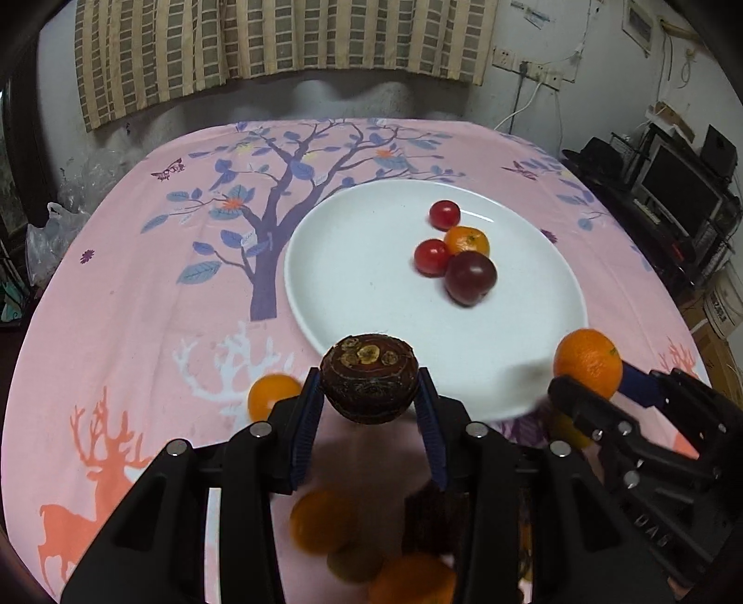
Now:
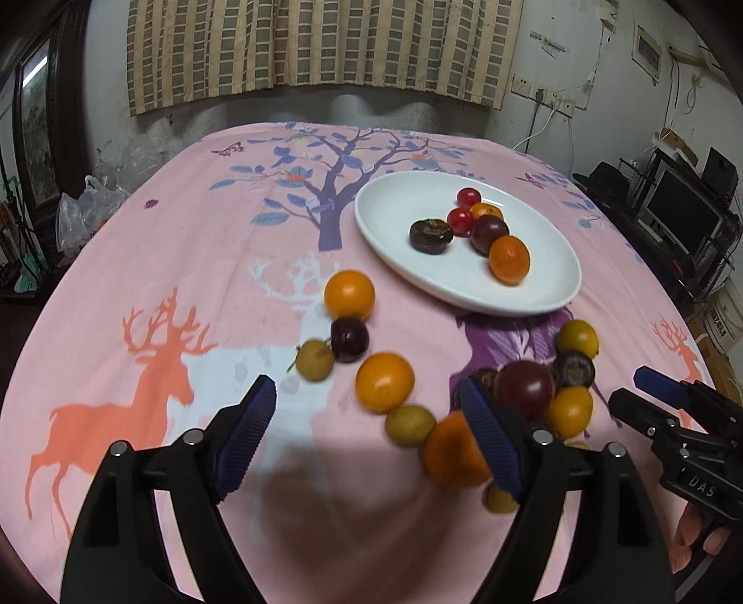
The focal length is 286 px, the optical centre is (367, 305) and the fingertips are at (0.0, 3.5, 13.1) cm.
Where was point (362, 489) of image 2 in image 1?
out of view
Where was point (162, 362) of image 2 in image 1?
[109, 478]
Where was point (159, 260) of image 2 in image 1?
[92, 342]
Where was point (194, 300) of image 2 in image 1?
[125, 402]
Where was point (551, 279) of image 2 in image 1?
[549, 327]
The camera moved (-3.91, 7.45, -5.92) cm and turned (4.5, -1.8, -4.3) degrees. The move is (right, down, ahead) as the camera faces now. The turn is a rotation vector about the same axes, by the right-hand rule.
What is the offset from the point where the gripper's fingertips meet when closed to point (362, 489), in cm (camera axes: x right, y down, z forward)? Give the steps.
Same point in image 1: out of view, so can't triangulate
Depth by eye ≈ 13.6 cm
Right of the camera ≈ -0.3 cm
Down from the camera ≈ 10.3 cm
From the fingertips = (right, down, depth) − fingertips = (-0.3, 10.3, 13.6) − (0.0, 3.5, 13.1) = (-0.3, 6.8, 0.5) cm
Would the fingertips close on that exact spot? no
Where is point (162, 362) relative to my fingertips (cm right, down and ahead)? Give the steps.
Same point in image 1: (109, 478)
Lens distortion: too large to triangulate
Depth by eye ≈ 16.6 cm
Right of the camera ≈ -14.9 cm
Down from the camera ≈ 4.1 cm
From the fingertips = (right, down, depth) − fingertips = (-14.9, 4.1, 16.6) − (0.0, 3.5, 13.1) = (-14.9, 0.6, 3.5) cm
Would the fingertips close on that exact spot? no
